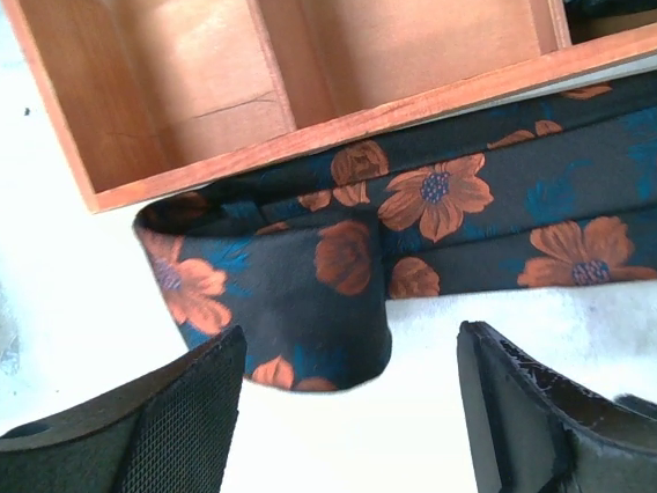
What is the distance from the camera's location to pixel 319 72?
7.61 inches

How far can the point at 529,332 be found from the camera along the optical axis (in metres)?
0.198

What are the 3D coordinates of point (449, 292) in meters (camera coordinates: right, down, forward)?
(0.049, 0.018, 0.198)

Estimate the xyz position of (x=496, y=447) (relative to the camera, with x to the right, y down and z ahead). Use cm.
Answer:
(4.0, 4.7, 11.3)

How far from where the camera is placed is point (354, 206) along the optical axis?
0.198 m

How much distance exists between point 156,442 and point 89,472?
0.066 ft

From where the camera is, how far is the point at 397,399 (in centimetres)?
22.6

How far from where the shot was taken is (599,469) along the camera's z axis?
0.193 ft

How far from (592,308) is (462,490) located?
0.352 ft

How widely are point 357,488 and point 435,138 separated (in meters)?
0.175

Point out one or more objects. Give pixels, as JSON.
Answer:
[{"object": "wooden tray", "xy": [374, 110]}]

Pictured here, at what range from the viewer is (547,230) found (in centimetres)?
17.8

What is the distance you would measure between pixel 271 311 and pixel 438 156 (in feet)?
0.279

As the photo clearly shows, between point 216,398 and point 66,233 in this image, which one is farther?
point 66,233

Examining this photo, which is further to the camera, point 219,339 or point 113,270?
point 113,270

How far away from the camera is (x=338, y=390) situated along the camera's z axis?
164 millimetres

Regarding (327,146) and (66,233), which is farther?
(66,233)

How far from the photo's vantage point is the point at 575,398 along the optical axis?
85 mm
